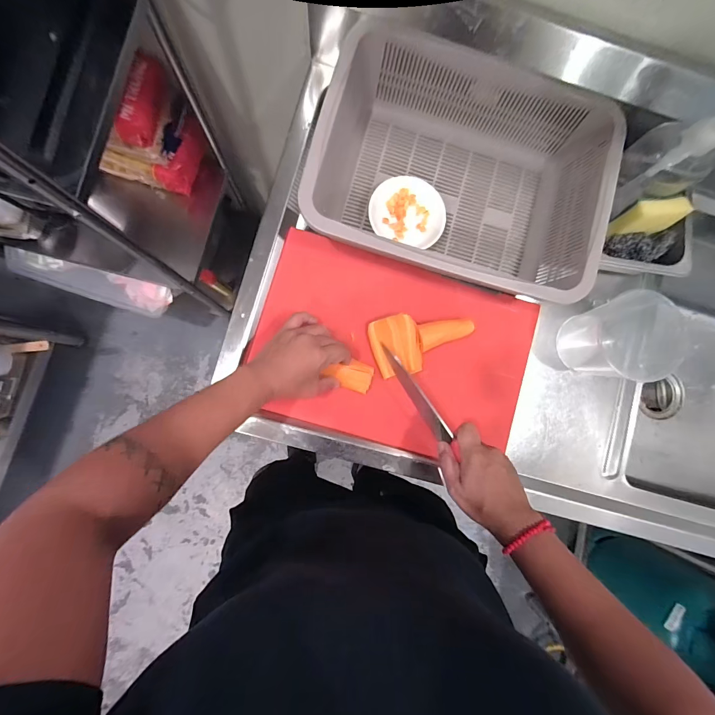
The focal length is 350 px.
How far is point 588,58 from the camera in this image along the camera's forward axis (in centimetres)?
43.2

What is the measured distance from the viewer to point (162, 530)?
1.230 meters

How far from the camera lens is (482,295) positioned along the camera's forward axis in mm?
518

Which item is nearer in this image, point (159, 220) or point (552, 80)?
point (552, 80)

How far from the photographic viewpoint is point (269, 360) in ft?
1.340

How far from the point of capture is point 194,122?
2.522 ft

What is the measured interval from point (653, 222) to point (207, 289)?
3.295 ft

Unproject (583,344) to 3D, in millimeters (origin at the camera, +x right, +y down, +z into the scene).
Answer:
(340, -19, 531)

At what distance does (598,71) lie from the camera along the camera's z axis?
440mm

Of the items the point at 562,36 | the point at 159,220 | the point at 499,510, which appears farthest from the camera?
the point at 159,220

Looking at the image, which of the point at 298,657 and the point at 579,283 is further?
the point at 579,283

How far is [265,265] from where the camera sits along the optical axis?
0.510 meters

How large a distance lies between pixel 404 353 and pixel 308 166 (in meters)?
0.262

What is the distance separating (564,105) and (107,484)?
67.6 cm

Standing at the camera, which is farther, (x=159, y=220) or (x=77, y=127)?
(x=159, y=220)

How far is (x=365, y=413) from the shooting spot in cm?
51.6

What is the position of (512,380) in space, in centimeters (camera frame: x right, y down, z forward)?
(22.2, 3.3, 50.6)

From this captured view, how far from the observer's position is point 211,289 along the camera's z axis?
104.0cm

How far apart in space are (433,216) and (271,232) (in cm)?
23.9

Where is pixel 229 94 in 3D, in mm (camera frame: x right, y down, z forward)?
(-257, -528, 708)

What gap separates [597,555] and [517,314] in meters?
1.197

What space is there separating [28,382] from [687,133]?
60.87 inches

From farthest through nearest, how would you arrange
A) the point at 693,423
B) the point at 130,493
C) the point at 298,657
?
1. the point at 693,423
2. the point at 130,493
3. the point at 298,657
